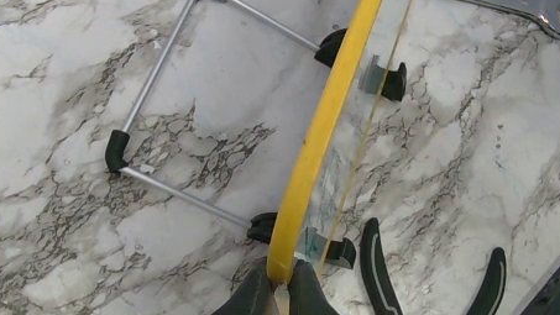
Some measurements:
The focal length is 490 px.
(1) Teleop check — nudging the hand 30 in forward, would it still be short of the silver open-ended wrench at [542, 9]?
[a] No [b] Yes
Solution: a
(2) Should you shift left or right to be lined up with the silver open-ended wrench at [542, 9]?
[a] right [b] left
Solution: a
